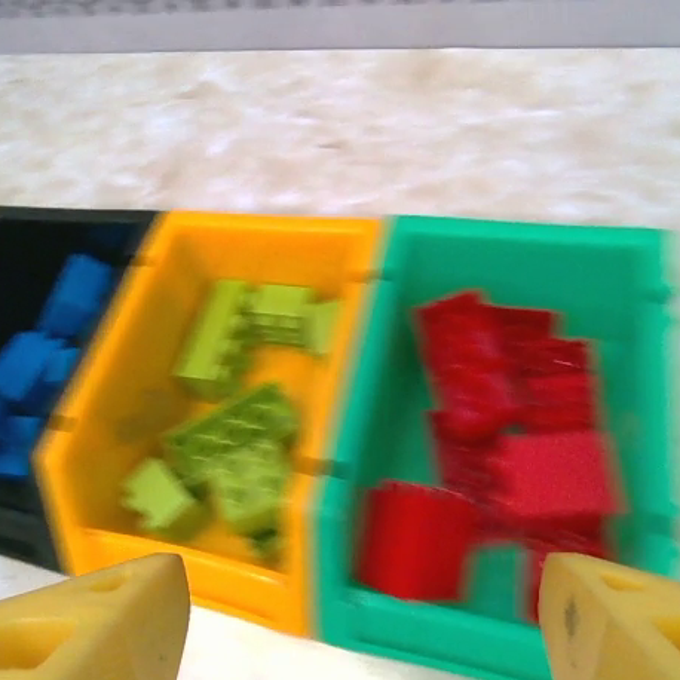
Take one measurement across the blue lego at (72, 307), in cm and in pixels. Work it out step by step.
Physical size ≈ 5.0 cm
Opposite edges: (58, 335), (96, 260)
Apparent size = √((96 − 58)² + (335 − 260)²) = 84 px
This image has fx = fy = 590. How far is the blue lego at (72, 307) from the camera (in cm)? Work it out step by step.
Depth = focal length × physical size ÷ apparent size = 590 × 5.0 ÷ 84 = 35.1 cm
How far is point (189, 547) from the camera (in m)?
0.290
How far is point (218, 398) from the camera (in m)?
0.320
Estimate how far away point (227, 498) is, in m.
0.249
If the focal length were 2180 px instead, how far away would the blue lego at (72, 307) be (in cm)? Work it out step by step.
Depth = focal length × physical size ÷ apparent size = 2180 × 5.0 ÷ 84 = 129.8 cm
